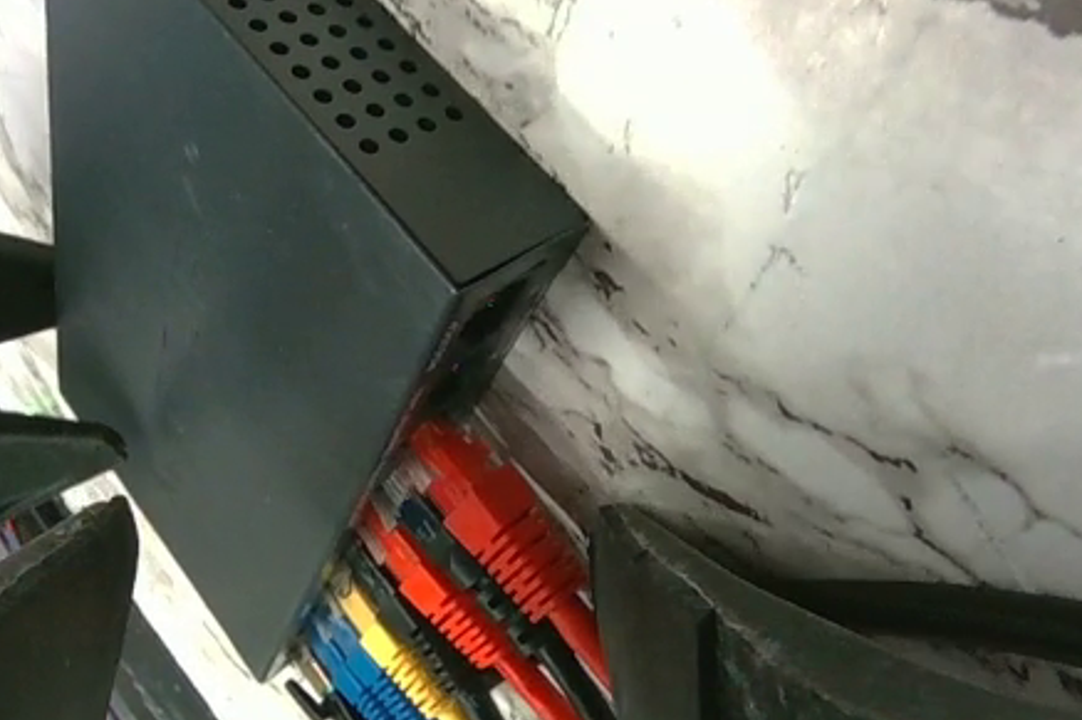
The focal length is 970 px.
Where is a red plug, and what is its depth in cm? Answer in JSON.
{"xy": [481, 491], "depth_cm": 15.2}
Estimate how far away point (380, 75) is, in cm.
13.1
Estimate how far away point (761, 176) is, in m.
0.106
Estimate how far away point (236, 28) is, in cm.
12.8
